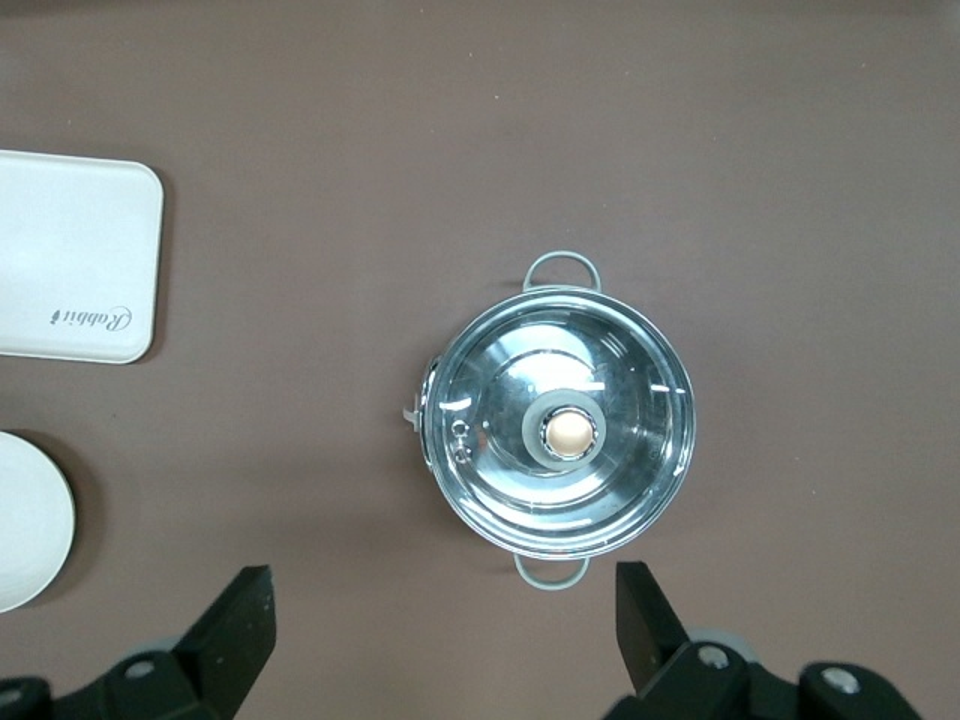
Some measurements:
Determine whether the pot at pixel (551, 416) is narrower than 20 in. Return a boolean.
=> true
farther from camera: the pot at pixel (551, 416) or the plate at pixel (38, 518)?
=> the plate
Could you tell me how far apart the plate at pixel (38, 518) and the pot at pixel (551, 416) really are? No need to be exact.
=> approximately 58 cm
